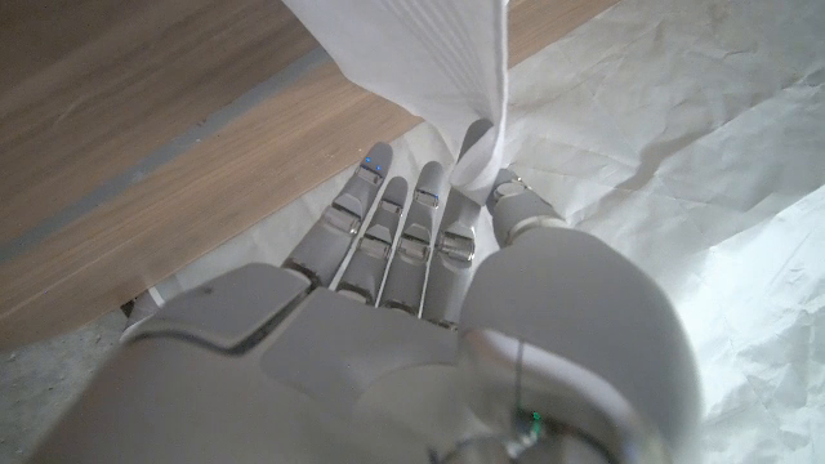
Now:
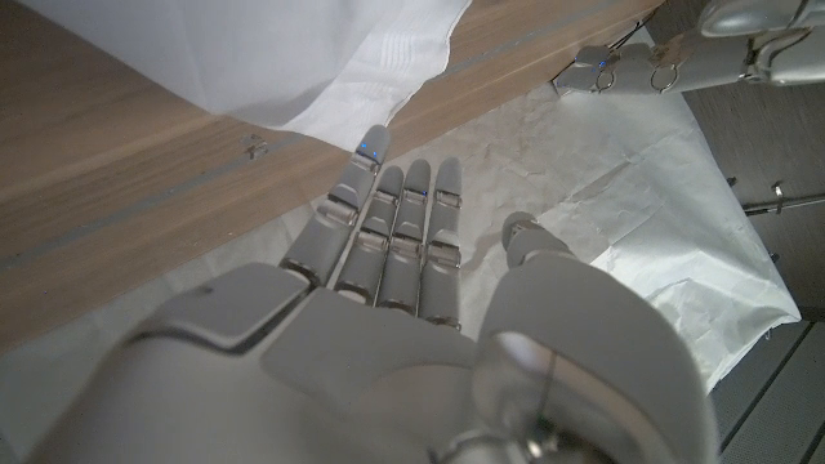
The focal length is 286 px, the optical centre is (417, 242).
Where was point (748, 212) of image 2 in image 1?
out of view
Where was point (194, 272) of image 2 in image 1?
[326, 195]
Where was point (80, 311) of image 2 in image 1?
[243, 226]
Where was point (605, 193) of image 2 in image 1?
out of view
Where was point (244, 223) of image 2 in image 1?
[373, 137]
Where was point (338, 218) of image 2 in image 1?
moved
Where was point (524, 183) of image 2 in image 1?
[718, 68]
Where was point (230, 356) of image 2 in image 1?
on the gripper
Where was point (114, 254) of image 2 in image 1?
[272, 150]
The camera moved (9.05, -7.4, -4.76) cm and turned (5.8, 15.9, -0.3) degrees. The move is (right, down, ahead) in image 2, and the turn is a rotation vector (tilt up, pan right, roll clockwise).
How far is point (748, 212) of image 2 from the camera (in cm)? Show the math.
Same point in image 1: out of view, so can't triangulate
Depth ~ 149.5 cm
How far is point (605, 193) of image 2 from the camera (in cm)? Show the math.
Same point in image 1: out of view, so can't triangulate
Depth ~ 63.9 cm
